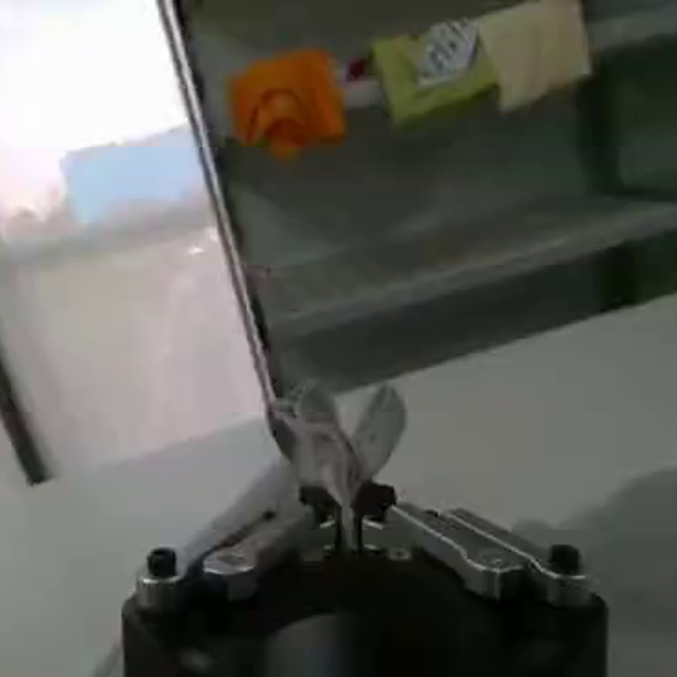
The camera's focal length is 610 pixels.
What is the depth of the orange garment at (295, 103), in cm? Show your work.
Real span ~ 18.2 cm
Opposite edges: (234, 119), (339, 93)
Apparent span = sqrt((339 - 234)**2 + (119 - 93)**2) = 108 px
Distance from the camera = focal length * real span / apparent span = 610 * 18.2 / 108 = 102.8 cm
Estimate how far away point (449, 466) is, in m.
0.421
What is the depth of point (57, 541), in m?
0.449
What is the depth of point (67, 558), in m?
0.426
